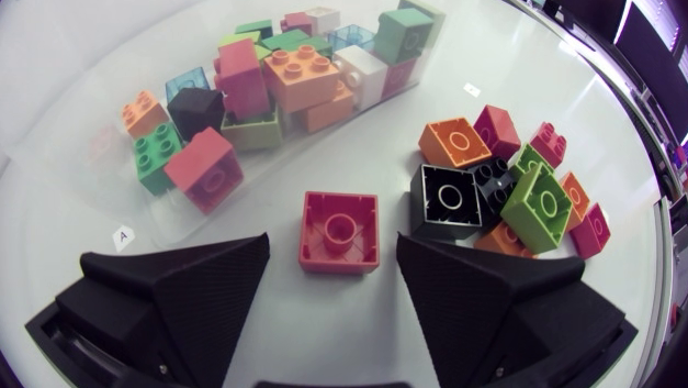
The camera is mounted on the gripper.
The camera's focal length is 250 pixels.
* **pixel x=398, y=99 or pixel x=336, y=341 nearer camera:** pixel x=336, y=341
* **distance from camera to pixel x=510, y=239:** 10 cm
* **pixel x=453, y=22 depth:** 28 cm
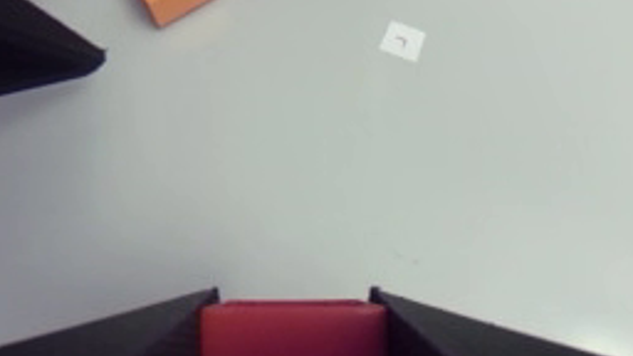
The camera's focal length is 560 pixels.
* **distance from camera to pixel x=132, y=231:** 20 cm
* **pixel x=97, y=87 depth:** 22 cm
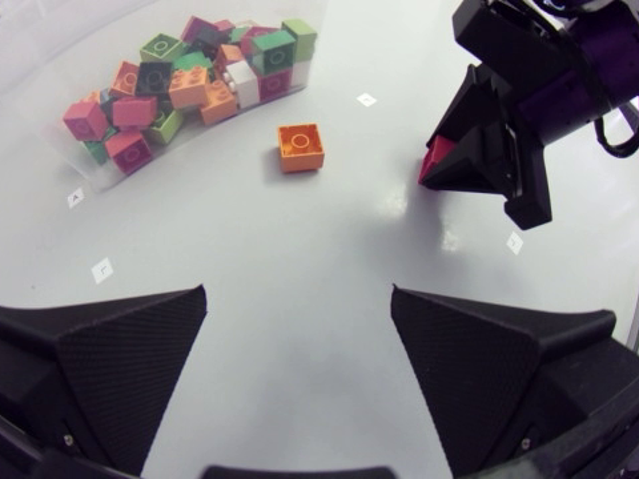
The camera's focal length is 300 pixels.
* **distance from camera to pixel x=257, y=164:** 23 cm
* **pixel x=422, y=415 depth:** 17 cm
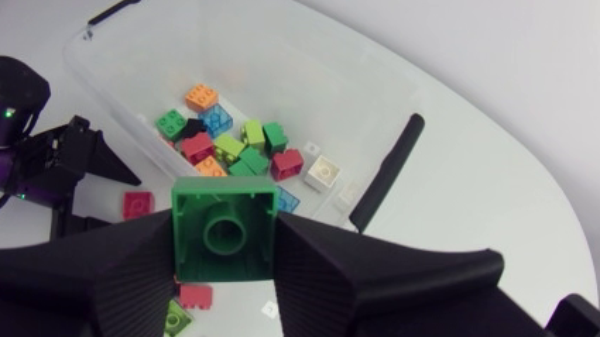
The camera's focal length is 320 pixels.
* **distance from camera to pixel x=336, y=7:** 54 cm
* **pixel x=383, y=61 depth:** 26 cm
